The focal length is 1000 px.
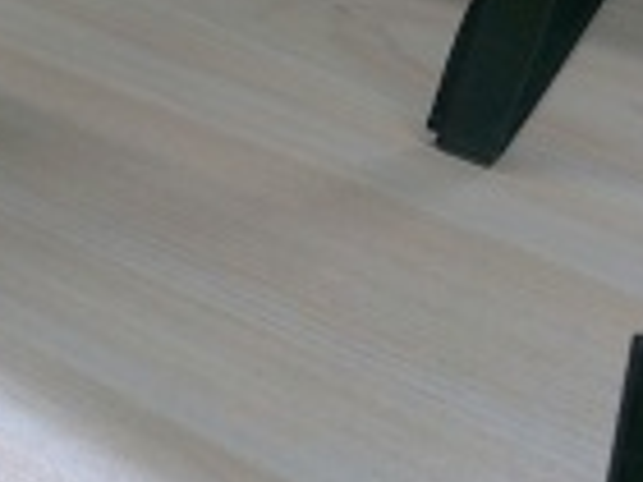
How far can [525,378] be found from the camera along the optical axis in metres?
0.173

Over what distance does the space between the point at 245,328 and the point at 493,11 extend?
2.91 inches

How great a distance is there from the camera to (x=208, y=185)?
0.648ft

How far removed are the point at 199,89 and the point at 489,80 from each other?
61 millimetres

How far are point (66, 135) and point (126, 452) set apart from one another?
0.081m

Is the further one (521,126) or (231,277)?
(521,126)

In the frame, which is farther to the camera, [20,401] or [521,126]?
[521,126]

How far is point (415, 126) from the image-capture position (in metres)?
0.222

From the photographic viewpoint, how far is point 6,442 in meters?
0.144

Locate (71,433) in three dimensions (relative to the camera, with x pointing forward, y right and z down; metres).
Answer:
(0.148, -0.038, 0.029)

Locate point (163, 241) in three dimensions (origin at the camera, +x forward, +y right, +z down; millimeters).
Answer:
(183, -29, 0)

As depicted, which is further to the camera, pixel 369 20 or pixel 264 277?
pixel 369 20

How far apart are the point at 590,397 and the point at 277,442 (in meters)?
0.052

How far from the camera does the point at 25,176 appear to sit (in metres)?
0.191

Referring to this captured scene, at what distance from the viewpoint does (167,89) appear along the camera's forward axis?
0.221 m

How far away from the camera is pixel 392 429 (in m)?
0.160

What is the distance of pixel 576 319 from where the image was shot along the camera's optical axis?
0.185 meters

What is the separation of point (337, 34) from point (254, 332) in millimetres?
100

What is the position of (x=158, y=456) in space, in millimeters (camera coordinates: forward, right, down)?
(148, -24, 33)

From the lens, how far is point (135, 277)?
0.575ft

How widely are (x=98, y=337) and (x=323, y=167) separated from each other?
0.064 m
